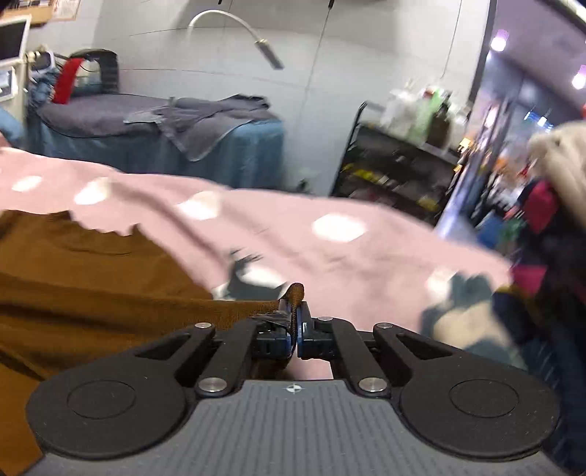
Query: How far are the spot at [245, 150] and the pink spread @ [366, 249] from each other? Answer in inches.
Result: 26.4 in
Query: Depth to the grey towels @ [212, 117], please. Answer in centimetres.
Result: 75.3 cm
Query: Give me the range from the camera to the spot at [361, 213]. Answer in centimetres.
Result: 38.0 cm
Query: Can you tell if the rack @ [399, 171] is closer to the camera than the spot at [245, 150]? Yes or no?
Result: yes
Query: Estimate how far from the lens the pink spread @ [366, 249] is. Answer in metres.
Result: 0.295 m
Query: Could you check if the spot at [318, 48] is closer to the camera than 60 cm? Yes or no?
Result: no
